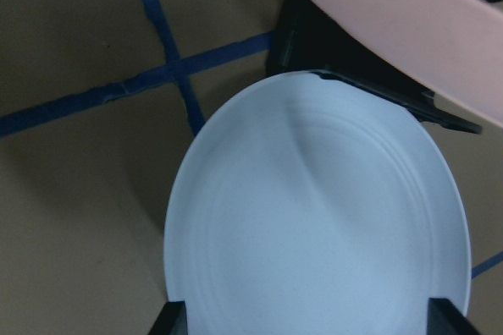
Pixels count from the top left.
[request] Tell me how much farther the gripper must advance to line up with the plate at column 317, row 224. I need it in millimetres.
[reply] 93 mm.
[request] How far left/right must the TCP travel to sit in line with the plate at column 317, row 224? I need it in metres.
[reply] Right 0.016 m.
